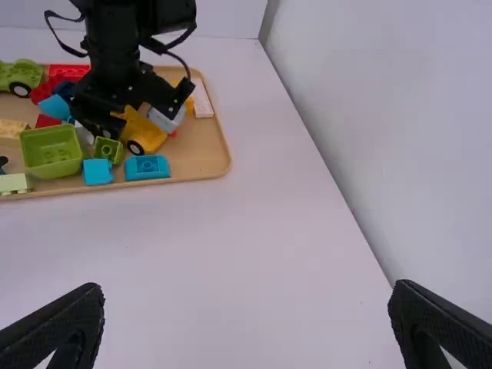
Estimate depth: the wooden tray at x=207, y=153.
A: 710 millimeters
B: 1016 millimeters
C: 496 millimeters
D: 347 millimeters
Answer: C
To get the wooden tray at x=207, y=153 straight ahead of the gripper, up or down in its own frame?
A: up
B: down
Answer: B
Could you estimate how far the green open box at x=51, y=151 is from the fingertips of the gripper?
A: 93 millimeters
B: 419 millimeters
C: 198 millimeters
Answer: B
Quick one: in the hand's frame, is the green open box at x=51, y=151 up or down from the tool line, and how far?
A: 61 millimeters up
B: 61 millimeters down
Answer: B
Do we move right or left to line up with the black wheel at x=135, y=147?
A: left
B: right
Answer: A
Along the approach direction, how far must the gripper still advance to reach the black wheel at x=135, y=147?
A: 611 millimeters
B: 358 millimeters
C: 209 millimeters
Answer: B
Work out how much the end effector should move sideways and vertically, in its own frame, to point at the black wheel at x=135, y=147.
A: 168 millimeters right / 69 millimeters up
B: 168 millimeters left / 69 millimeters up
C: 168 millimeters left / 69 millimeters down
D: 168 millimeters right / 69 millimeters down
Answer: C
